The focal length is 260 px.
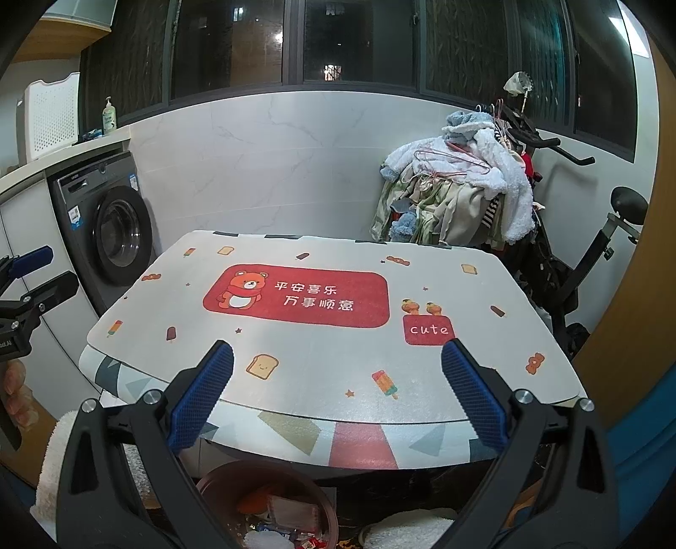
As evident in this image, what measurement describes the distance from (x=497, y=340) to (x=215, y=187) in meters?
1.367

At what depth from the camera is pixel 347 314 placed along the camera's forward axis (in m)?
0.475

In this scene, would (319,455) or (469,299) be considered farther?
(469,299)

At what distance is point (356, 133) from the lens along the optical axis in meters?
1.188

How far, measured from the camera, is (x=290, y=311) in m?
0.478

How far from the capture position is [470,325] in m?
0.442

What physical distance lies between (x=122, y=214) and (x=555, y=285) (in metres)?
2.122

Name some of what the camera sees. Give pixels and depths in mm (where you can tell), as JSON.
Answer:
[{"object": "exercise bike", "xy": [592, 254]}, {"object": "washing machine", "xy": [114, 232]}, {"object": "red bear panel", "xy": [296, 296], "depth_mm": 520}, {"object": "brown trash bin", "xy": [220, 477], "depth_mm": 326}]

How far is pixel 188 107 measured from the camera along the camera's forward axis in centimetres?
95.4

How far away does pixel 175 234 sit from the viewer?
1.297 meters

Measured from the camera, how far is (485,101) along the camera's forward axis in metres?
1.297

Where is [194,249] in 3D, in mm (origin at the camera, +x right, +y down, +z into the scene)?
(-417, -60, 672)

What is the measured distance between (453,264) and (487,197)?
0.373 m

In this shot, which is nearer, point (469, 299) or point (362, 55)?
point (469, 299)

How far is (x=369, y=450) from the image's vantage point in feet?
0.873

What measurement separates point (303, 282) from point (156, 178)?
3.901 ft

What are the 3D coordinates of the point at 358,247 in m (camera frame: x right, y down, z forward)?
(0.054, -0.063, 0.702)
